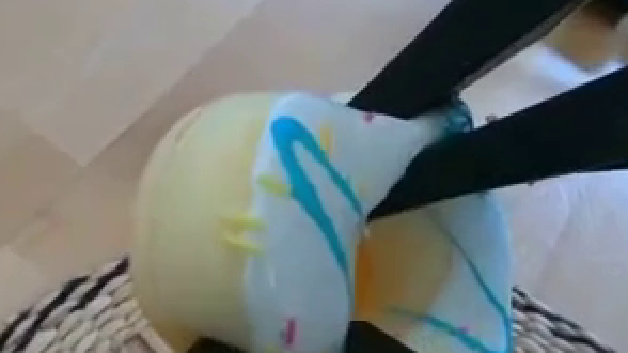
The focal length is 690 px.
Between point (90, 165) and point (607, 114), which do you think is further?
point (90, 165)

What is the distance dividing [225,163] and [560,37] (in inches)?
16.52

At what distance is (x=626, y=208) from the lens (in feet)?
1.312

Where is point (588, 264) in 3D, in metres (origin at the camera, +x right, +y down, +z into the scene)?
(0.133, 0.044, 0.363)

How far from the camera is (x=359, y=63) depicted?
1.277 feet

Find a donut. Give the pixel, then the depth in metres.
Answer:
(319, 272), 0.096 metres

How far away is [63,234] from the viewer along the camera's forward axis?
0.263m

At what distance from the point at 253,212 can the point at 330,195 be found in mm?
14

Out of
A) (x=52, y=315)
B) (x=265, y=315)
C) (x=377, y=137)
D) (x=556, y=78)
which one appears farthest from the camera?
(x=556, y=78)

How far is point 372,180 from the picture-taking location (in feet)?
0.366

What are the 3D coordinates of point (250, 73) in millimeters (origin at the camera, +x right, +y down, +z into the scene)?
(-33, -51, 354)

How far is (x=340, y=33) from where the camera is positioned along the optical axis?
39.8 cm

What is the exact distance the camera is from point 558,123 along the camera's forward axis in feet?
0.378

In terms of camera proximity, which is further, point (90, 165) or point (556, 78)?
point (556, 78)

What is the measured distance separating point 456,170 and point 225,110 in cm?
4.0

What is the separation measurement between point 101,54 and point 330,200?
25.4cm

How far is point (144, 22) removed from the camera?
0.347 m

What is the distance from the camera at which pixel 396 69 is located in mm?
119
